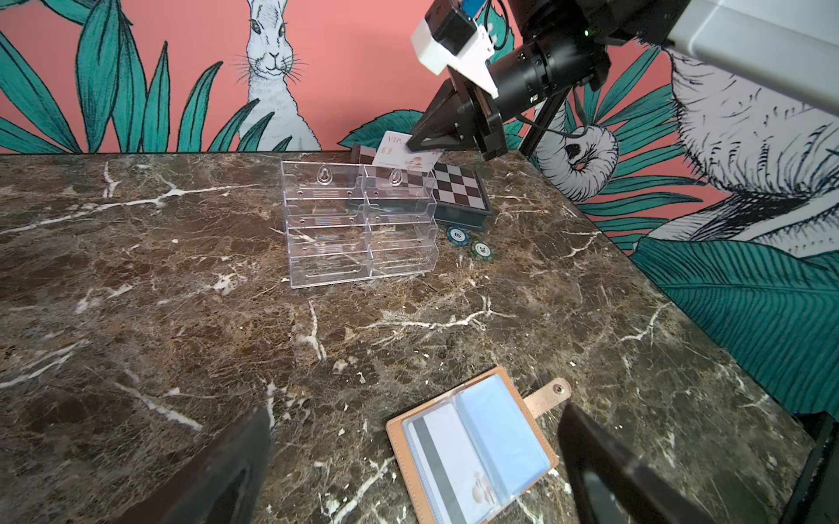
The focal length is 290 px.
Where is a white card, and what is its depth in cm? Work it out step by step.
Pixel: (394, 155)
Endpoints: (378, 147), (441, 155)
Span in the image = √((441 − 378)² + (155 − 147)²) = 64 px
Real span ≈ 8.3 cm
Depth = focal length × real span ÷ span in the image = 290 × 8.3 ÷ 64 = 37.6 cm
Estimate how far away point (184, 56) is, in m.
0.40
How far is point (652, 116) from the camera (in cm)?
60.3
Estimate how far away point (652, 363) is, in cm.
44.0
